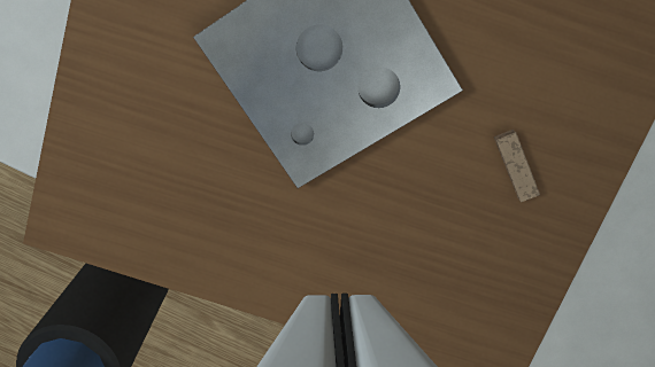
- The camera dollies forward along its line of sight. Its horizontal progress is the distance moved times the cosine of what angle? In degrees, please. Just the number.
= 70
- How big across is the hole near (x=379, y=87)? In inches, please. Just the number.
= 1.2
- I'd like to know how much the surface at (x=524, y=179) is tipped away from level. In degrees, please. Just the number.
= 0
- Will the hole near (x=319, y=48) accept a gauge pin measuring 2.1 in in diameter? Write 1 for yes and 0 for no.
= 0
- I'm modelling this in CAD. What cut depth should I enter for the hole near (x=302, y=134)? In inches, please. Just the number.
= 0.2
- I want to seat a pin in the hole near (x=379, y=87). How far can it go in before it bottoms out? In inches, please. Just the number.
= 0.4
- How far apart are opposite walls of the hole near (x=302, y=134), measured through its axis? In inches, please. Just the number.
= 0.7
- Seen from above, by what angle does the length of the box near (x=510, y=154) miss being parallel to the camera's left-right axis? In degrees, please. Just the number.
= 66
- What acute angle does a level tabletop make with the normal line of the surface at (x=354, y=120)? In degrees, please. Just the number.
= 90
